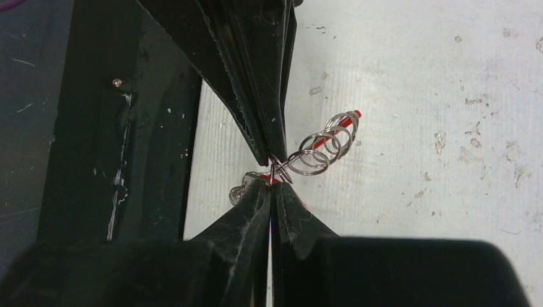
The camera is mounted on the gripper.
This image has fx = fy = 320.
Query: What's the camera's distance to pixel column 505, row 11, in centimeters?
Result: ~29.2cm
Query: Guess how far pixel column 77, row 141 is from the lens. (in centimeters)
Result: ~30.0cm
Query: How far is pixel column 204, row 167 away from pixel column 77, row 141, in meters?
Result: ~0.126m
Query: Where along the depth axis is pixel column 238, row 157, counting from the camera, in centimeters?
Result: ~29.3cm
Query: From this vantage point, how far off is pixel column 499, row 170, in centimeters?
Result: ~28.0cm
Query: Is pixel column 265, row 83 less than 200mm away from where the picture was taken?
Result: yes
